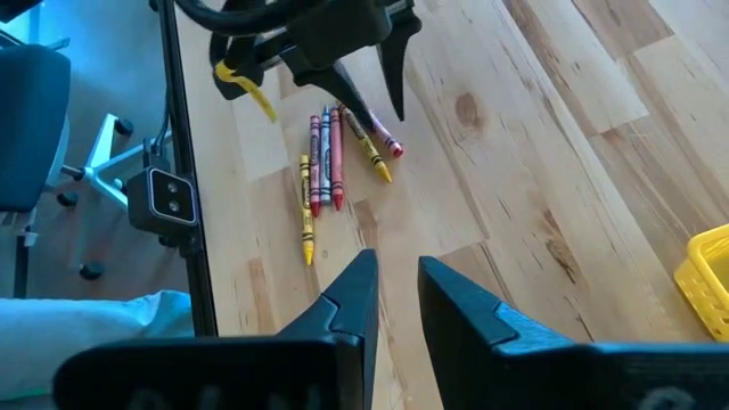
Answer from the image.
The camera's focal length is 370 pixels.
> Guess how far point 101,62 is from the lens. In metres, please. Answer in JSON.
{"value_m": 1.824}
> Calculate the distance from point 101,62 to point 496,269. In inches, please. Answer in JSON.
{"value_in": 89.0}
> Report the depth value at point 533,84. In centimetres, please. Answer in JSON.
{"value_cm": 28.3}
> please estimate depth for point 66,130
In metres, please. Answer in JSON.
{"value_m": 1.117}
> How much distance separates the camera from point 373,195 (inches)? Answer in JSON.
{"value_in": 11.6}
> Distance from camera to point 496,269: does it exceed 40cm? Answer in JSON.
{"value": false}
